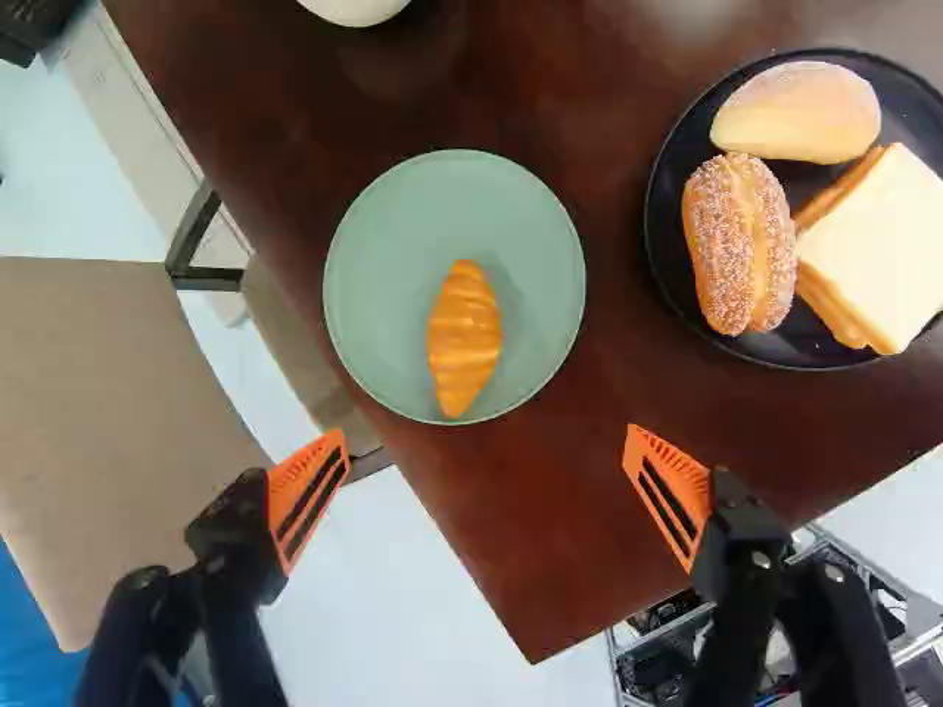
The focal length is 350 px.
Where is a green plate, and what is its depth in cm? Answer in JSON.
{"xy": [374, 295], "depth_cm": 35.8}
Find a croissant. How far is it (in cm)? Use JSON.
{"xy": [464, 339], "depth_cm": 30.5}
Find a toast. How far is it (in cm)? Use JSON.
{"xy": [878, 243], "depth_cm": 24.6}
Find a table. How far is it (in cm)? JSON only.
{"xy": [545, 516], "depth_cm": 34.5}
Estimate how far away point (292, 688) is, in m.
1.33
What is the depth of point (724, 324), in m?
0.27
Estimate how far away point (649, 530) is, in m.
0.33
